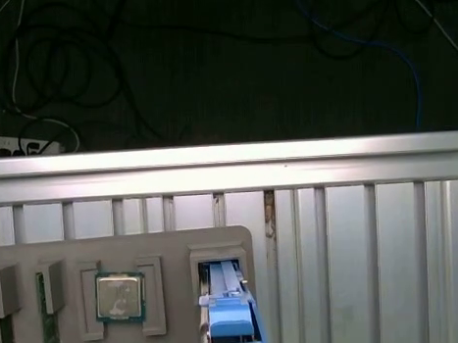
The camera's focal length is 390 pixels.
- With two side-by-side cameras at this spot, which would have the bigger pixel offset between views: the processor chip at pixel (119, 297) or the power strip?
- the processor chip
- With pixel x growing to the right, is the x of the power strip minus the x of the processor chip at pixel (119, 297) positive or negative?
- negative
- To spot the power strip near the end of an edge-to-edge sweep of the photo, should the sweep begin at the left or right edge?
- right
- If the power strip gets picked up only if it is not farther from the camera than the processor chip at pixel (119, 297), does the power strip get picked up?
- no
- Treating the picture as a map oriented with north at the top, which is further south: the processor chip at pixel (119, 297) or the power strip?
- the processor chip
